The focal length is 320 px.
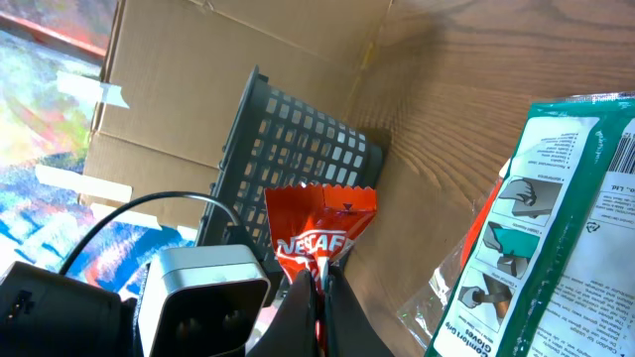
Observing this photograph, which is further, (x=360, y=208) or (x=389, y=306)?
(x=389, y=306)

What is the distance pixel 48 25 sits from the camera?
0.727 meters

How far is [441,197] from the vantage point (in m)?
0.432

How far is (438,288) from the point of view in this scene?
1.225 feet

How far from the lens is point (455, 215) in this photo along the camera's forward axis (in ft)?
1.304

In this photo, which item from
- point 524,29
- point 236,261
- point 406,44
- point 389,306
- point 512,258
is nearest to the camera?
point 236,261

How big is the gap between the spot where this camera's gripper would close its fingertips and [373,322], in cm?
44.4

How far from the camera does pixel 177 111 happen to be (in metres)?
0.823

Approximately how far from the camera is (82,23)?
735 millimetres

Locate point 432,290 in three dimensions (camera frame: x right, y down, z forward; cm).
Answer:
(14.2, 13.7, 38.7)

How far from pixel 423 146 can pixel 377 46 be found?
1.430 ft

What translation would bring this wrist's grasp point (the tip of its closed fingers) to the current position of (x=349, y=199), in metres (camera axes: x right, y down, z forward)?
(0.012, -0.027, 0.010)

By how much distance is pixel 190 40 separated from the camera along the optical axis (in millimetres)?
776

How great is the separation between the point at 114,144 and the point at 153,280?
84.3 centimetres

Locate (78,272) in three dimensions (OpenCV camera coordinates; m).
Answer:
(-0.690, 0.280, 0.933)

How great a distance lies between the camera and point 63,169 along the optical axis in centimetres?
83.2

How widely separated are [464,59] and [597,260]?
1.139ft

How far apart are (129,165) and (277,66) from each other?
1.540 feet

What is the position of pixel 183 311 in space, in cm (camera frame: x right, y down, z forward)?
(-5.1, 5.2, 12.4)

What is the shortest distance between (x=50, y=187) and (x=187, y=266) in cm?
96.4

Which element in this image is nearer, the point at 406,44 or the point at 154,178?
the point at 406,44

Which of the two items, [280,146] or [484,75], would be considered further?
[280,146]

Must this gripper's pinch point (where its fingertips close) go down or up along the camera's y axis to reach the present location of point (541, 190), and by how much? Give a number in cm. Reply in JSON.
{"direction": "up", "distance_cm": 2.3}

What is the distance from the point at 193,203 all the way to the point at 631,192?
88.6 centimetres

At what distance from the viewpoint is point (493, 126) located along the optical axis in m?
0.386

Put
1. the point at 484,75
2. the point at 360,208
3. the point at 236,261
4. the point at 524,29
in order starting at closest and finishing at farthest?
1. the point at 360,208
2. the point at 236,261
3. the point at 524,29
4. the point at 484,75

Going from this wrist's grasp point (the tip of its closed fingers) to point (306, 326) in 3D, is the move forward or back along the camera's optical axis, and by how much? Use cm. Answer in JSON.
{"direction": "back", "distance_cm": 3.3}
